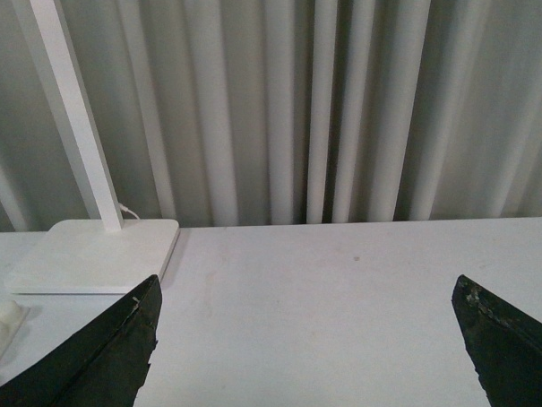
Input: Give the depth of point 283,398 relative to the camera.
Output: 34.8 centimetres.
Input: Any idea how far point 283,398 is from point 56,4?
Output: 48.2 centimetres.
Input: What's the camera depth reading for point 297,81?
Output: 52.9 centimetres.
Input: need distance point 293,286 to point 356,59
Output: 32.1 centimetres.
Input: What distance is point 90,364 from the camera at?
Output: 6.7 centimetres.
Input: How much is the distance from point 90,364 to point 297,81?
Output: 51.4 centimetres.
